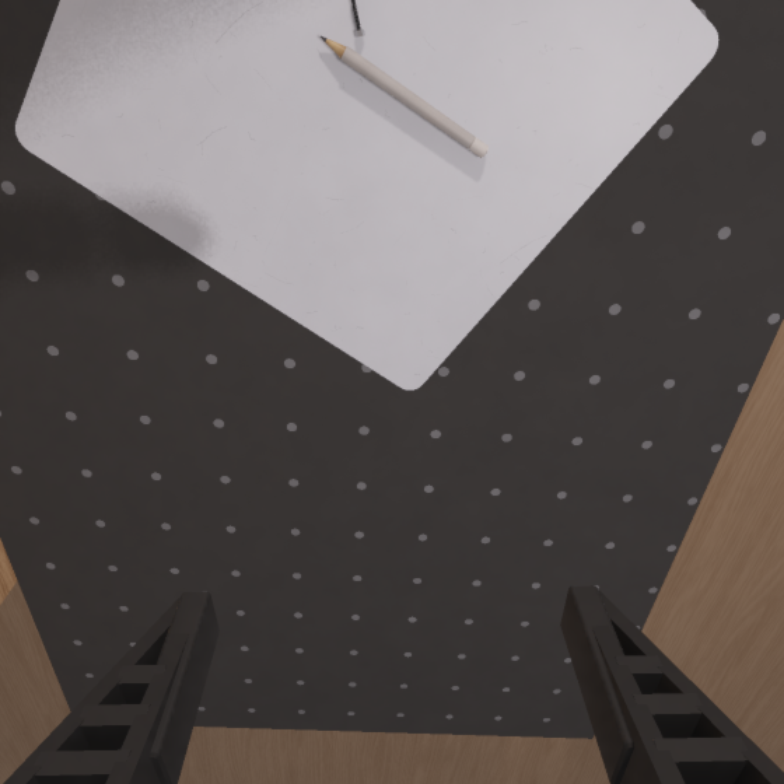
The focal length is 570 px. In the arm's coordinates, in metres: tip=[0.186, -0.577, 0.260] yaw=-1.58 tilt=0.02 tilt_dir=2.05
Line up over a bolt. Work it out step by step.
Bolt: pixel (357, 21)
Where the gripper would land: (390, 224)
Error right in the image ≈ -0.017 m
Error up in the image ≈ 0.114 m
Image right, in the arm's axes = (cos(yaw), sin(yaw)) = (cos(-1.58), sin(-1.58)) = (-0.009, -1.000)
Image up, in the arm's axes = (-sin(yaw), cos(yaw)) = (1.000, -0.009)
Move = error right · image right + error up · image up = -0.017 · (-0.009, -1.000) + 0.114 · (1.000, -0.009) = (0.114, 0.016) m
Target = tip + move = (0.186, -0.577) + (0.114, 0.016) = (0.300, -0.561) m
Length of the move = √(0.114² + 0.016²) = 0.115 m
Lined up already (within 0.02 m)? 0.115 ≥ 0.02, so no
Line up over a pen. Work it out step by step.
Pen: pixel (408, 97)
Where the gripper would land: (390, 224)
Error right in the image ≈ 0.011 m
Error up in the image ≈ 0.076 m
Image right, in the arm's axes = (cos(yaw), sin(yaw)) = (cos(-1.58), sin(-1.58)) = (-0.009, -1.000)
Image up, in the arm's axes = (-sin(yaw), cos(yaw)) = (1.000, -0.009)
Move = error right · image right + error up · image up = 0.011 · (-0.009, -1.000) + 0.076 · (1.000, -0.009) = (0.076, -0.012) m
Target = tip + move = (0.186, -0.577) + (0.076, -0.012) = (0.262, -0.589) m
Length of the move = √(0.076² + (-0.012)²) = 0.077 m
Lined up already (within 0.02 m)? 0.077 ≥ 0.02, so no
